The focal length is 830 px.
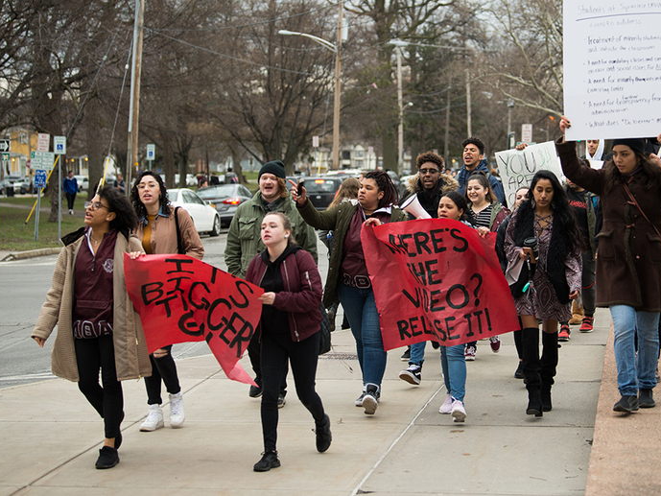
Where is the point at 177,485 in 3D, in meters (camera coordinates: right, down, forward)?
(-0.87, 1.36, 4.78)

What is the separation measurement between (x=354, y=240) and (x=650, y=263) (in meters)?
2.08

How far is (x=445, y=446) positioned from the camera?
17.5 ft

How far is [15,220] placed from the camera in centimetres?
3233

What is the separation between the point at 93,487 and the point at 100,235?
5.04ft

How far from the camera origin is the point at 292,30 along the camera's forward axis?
43.7 meters

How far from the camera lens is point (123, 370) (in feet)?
16.5

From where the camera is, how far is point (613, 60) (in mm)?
5392

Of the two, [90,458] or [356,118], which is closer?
[90,458]

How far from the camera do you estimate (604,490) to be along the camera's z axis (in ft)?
13.2

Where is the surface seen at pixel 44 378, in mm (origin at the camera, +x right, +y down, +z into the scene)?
(-2699, 1232, 7949)

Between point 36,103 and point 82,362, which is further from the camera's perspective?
point 36,103

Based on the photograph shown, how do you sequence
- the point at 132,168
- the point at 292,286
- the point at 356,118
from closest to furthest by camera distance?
1. the point at 292,286
2. the point at 132,168
3. the point at 356,118

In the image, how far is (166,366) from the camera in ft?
19.2

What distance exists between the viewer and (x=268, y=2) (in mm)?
43526

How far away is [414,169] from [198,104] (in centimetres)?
3262

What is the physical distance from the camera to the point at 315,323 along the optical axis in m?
5.05

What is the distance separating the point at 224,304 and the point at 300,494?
1.30 m

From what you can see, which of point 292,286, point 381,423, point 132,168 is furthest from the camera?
point 132,168

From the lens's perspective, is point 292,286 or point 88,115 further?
point 88,115

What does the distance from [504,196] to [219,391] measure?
4302mm

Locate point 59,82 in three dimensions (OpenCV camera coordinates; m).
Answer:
(-8.75, -5.32, 27.12)

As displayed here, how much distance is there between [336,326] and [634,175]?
610cm
